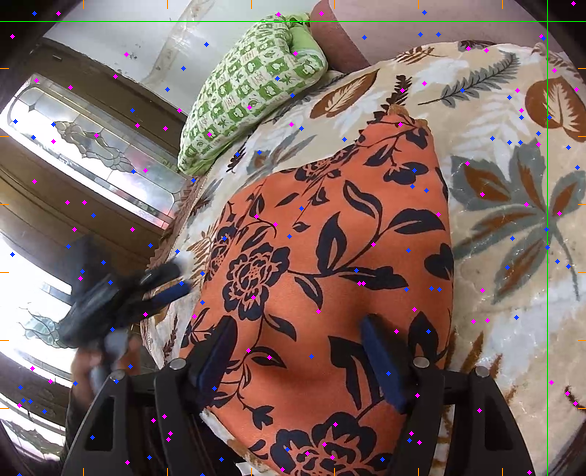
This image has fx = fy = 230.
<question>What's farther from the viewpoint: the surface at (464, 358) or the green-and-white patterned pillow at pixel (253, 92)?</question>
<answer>the green-and-white patterned pillow at pixel (253, 92)</answer>
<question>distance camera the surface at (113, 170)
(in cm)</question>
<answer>about 72.6 centimeters</answer>
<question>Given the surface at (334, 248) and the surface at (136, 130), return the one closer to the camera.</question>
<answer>the surface at (334, 248)</answer>
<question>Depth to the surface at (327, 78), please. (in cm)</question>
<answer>about 40.4 centimeters</answer>
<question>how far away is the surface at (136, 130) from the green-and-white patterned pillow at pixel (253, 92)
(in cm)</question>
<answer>about 82.5 centimeters</answer>
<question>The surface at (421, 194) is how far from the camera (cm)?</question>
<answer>about 11.9 centimeters</answer>
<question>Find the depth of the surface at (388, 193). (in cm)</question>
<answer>about 13.3 centimeters</answer>
